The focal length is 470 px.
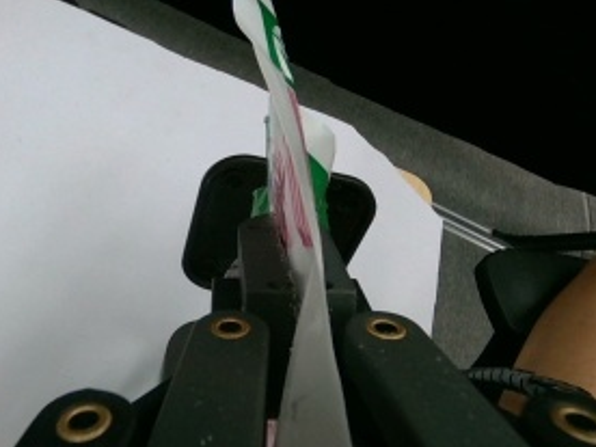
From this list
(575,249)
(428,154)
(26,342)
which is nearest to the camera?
(26,342)

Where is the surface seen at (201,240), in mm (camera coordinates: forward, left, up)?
(196, 41, -7)

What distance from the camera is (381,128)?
1549 millimetres

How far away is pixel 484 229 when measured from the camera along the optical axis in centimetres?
144.9

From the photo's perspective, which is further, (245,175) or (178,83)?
(178,83)

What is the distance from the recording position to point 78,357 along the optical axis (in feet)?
0.863

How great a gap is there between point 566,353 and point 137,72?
0.398m

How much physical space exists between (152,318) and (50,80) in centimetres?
23.7

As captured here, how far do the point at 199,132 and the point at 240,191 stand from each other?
0.783 feet

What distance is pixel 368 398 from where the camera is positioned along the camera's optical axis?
0.216ft

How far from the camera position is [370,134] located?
4.955 feet

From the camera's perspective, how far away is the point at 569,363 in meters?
0.294

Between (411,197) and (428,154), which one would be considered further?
(428,154)

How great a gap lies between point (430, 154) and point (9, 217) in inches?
56.43

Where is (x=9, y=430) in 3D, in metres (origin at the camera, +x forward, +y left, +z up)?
(0.230, 0.152, -0.110)

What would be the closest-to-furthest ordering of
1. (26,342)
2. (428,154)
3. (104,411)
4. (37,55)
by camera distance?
(104,411) < (26,342) < (37,55) < (428,154)

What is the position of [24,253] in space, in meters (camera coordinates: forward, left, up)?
(0.288, 0.180, -0.020)

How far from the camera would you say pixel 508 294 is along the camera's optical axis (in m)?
0.390

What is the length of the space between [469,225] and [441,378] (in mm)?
1457

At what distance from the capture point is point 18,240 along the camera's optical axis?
29.1 centimetres

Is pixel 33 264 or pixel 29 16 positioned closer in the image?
pixel 33 264

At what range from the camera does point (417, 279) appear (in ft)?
1.272

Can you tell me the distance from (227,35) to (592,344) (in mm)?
1444
